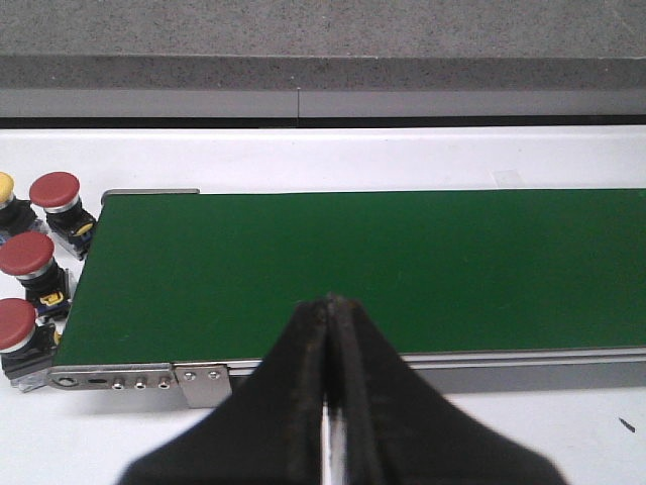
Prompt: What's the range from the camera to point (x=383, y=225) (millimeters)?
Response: 400 mm.

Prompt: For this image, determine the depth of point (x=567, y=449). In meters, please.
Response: 0.363 m.

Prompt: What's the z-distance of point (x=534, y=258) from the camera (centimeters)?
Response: 38.5 cm.

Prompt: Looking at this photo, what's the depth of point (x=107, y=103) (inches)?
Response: 21.3 in.

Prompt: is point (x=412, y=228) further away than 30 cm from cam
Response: Yes.

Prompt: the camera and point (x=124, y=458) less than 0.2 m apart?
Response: No.

